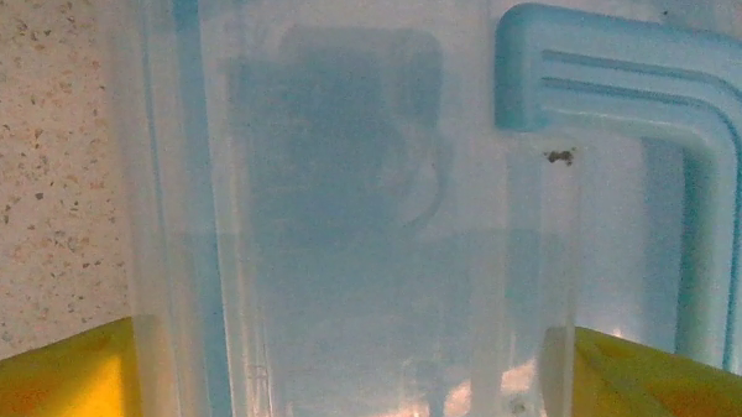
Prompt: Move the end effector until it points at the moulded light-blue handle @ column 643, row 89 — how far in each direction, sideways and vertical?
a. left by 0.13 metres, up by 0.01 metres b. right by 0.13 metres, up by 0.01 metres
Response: b.

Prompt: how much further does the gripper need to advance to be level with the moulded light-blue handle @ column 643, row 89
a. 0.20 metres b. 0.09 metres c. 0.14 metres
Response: c.

